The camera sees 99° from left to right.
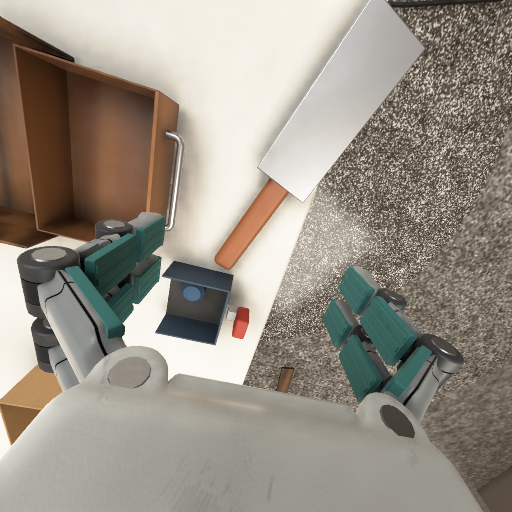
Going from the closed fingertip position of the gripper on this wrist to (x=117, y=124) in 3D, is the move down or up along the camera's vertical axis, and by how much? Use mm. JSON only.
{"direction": "up", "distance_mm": 159}

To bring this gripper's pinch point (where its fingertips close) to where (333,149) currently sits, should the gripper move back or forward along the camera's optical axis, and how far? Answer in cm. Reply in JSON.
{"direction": "forward", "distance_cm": 9.4}

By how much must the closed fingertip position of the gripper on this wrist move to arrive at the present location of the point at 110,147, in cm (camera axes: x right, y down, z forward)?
(-16.7, -13.8, 10.6)

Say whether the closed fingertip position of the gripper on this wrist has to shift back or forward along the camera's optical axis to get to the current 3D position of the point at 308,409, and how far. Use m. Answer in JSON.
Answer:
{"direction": "back", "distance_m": 0.096}

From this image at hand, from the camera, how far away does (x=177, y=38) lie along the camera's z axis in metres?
0.219

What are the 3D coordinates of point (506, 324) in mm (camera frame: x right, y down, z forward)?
(1458, 399, 1272)

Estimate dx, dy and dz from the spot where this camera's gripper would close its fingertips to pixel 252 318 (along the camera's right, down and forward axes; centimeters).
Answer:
(-0.3, 9.2, 21.4)

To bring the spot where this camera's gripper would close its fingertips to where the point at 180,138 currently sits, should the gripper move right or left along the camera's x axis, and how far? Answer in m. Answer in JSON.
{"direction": "left", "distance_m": 0.074}

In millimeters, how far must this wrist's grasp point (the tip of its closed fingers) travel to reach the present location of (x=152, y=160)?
156

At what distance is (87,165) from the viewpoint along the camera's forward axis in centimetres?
26.2

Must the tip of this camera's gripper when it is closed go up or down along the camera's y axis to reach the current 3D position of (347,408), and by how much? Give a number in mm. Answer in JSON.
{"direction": "down", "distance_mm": 27}

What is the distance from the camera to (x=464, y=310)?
1231 mm

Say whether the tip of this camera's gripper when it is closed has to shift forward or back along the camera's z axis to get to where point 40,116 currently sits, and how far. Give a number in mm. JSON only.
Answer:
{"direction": "forward", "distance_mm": 63}

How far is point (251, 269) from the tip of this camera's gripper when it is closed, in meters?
0.177

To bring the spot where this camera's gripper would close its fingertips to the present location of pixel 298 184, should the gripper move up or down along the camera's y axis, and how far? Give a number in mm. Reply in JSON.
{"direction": "up", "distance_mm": 95}

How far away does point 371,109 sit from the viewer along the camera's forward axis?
0.227 metres

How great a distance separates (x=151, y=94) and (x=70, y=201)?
0.559 ft

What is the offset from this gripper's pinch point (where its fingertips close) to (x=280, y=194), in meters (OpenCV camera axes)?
(0.032, -0.086, 0.115)

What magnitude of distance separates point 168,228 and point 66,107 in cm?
16.5

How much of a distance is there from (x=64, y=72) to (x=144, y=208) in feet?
0.489
